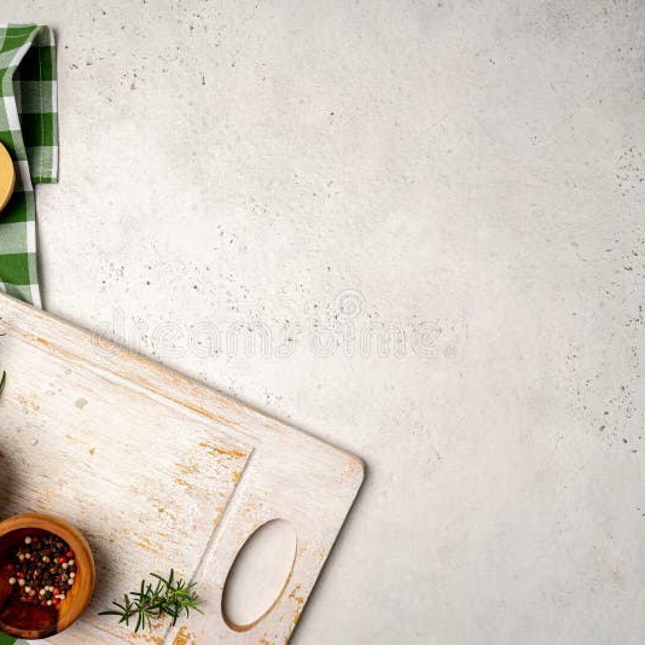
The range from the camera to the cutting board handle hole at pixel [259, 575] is 0.663 meters.
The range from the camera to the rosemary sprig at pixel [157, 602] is 0.622 meters.
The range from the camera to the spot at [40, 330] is 0.653 meters.
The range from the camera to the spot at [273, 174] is 0.695 meters.
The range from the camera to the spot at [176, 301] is 0.691 meters.
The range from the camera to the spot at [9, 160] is 0.662 meters.
